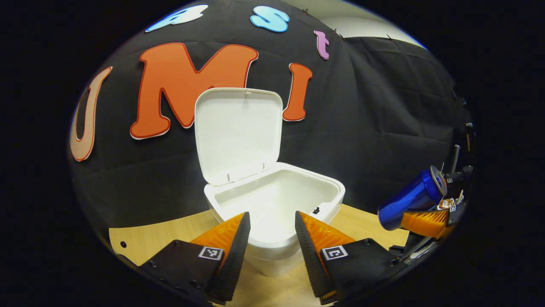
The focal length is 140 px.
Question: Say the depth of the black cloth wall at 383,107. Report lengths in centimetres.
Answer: 60.3cm

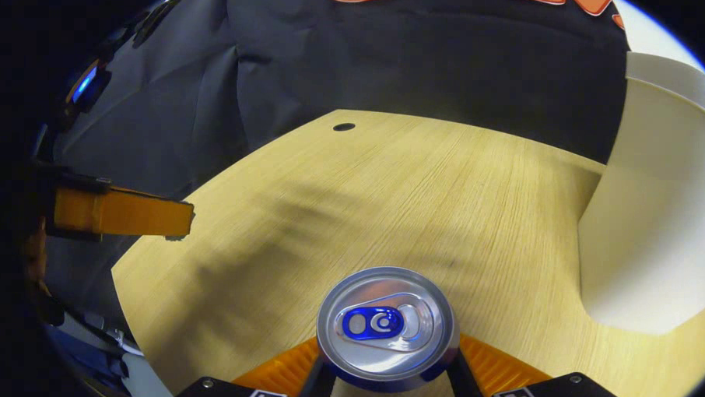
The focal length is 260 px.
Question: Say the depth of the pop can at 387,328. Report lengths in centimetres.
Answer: 10.0cm

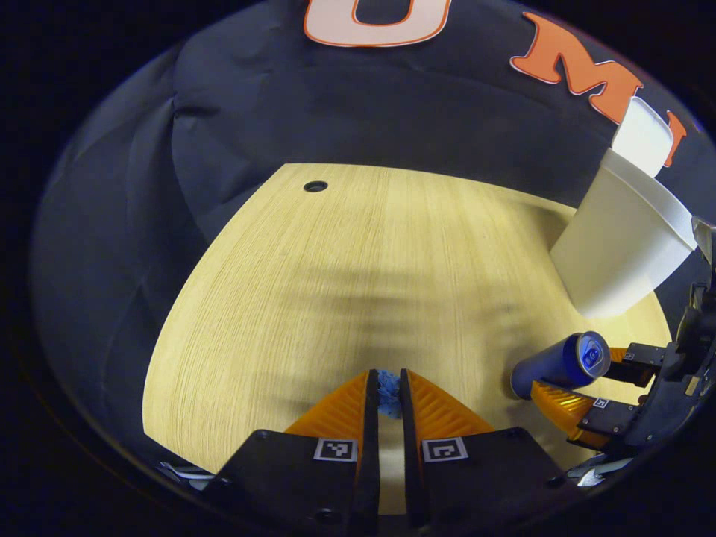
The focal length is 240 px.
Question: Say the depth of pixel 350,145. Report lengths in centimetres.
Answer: 41.7cm

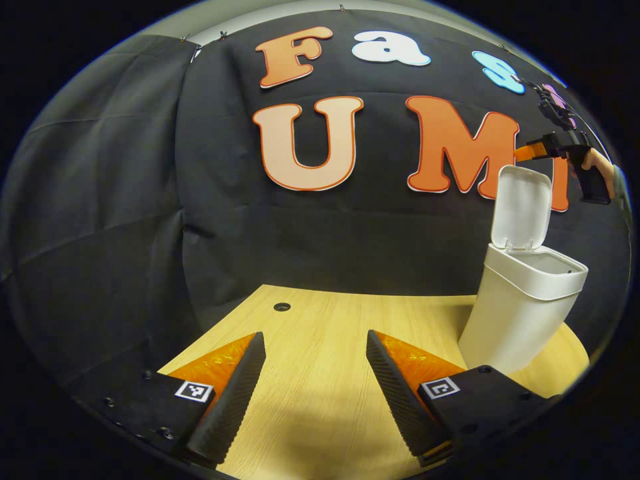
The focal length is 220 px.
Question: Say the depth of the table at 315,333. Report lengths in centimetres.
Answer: 50.6cm

